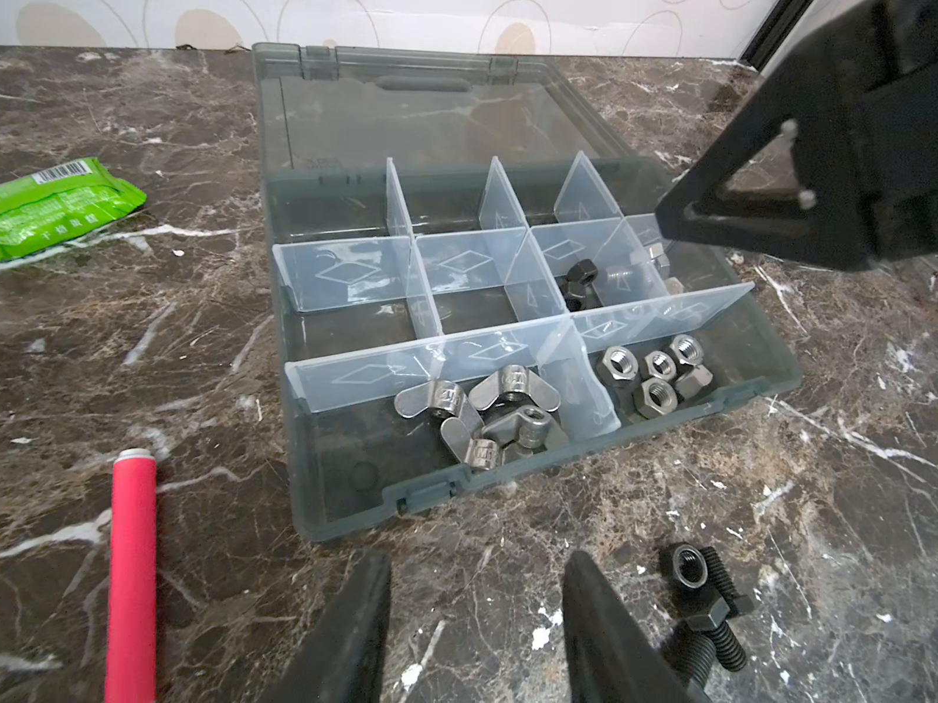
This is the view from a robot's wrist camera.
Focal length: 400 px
To be aimed dead at the green packet, I should move in my camera view up.
Getting the TCP in line with the small black nut @ (583, 272) takes 8.1 cm to the right and 0.5 cm up.
For alignment with the green packet, the direction of travel is left.
Measured along the approach axis, the fingertips are short of the small black nut @ (583, 272) by 21.9 cm.
Along the tool axis, the green packet sits beyond the tool tip by 17.3 cm.
